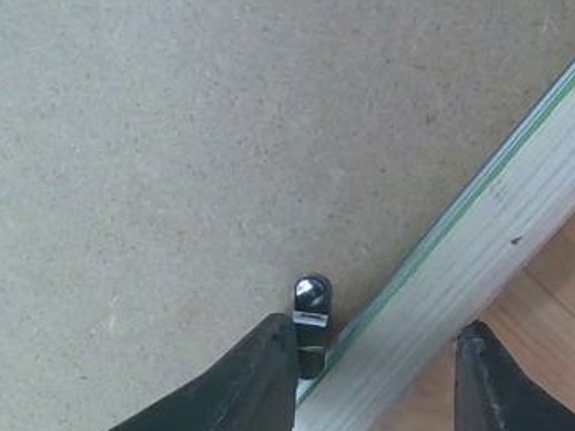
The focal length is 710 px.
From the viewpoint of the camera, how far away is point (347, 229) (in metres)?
0.144

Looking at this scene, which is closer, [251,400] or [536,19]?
[251,400]

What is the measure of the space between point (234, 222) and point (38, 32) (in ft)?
0.171

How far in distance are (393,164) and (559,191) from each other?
0.032 metres

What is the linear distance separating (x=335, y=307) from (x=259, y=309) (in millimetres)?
16

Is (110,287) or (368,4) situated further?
(110,287)

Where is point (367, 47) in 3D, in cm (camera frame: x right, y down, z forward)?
(1.5, -3.1, 13.3)

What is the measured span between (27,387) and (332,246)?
0.267 ft

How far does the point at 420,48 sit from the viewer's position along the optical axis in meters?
0.131

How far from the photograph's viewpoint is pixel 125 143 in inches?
5.91

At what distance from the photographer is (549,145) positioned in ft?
0.412

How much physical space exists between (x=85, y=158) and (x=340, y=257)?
56 millimetres

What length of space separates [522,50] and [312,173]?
46mm

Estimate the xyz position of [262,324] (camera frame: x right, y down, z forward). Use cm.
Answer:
(-0.4, 2.1, 14.1)

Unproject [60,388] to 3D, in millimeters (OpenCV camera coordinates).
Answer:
(-51, 40, 172)

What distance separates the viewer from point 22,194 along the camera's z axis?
0.521ft

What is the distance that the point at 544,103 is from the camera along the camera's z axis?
0.129 meters

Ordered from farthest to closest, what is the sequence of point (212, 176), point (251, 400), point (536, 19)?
point (212, 176) > point (536, 19) > point (251, 400)

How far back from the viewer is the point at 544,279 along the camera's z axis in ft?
0.478

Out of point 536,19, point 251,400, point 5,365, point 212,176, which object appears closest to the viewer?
point 251,400

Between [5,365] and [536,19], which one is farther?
[5,365]

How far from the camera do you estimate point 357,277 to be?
147 mm

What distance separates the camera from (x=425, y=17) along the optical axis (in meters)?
0.130
